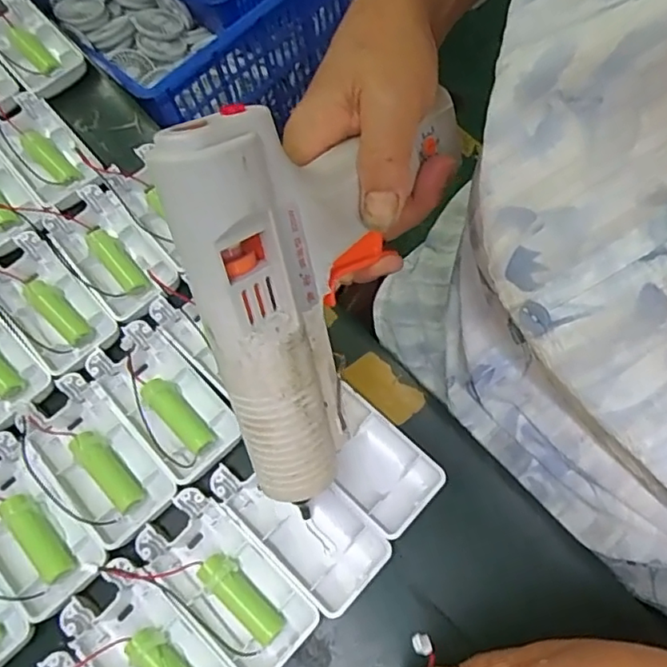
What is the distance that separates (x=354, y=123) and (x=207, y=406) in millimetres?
171

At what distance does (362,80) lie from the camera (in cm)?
24.6

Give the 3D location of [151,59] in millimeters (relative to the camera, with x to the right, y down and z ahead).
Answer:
(-313, -474, 1018)

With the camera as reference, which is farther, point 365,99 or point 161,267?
point 161,267

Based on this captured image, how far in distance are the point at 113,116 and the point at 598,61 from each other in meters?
0.333

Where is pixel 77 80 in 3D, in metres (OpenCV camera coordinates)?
(-0.177, -0.176, 0.411)

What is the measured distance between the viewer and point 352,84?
249 mm

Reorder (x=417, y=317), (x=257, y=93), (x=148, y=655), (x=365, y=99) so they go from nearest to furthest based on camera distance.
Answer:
(x=365, y=99), (x=148, y=655), (x=417, y=317), (x=257, y=93)

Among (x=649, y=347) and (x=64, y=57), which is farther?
(x=64, y=57)

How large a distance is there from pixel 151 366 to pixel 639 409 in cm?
25.9

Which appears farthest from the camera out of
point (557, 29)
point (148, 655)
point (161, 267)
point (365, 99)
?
point (161, 267)

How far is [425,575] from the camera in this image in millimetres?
297

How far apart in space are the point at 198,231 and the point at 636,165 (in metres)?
0.152

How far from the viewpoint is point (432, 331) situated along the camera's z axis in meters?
0.399

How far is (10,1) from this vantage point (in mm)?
427

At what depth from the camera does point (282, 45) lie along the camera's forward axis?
3.412 feet

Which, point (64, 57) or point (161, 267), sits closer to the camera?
point (161, 267)

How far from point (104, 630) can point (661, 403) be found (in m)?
0.277

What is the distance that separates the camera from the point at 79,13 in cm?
98.7

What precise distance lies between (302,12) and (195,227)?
94.5 centimetres

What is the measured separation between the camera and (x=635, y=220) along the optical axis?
0.641ft

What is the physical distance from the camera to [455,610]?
29.5 cm

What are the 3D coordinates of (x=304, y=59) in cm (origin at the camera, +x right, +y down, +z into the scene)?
(-5.3, -51.2, 107.9)
